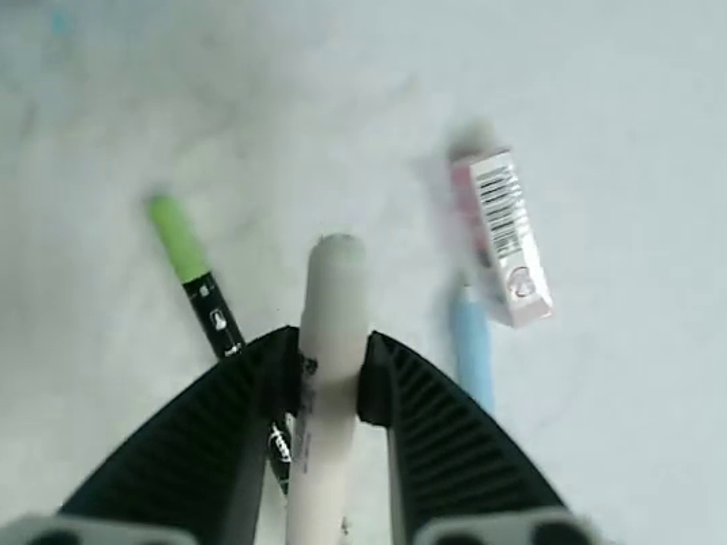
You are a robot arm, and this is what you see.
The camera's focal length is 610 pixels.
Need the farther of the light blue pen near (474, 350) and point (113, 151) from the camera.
The light blue pen near (474, 350) is the more distant one.

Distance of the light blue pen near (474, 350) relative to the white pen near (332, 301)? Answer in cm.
~9.8 centimetres

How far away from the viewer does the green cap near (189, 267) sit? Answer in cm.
I'd estimate 18.6 centimetres.

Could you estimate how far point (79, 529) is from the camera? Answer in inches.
Point (79, 529) sits about 3.0 inches away.

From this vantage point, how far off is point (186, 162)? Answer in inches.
Its depth is about 7.3 inches.

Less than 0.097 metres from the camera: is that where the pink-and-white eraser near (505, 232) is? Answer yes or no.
No

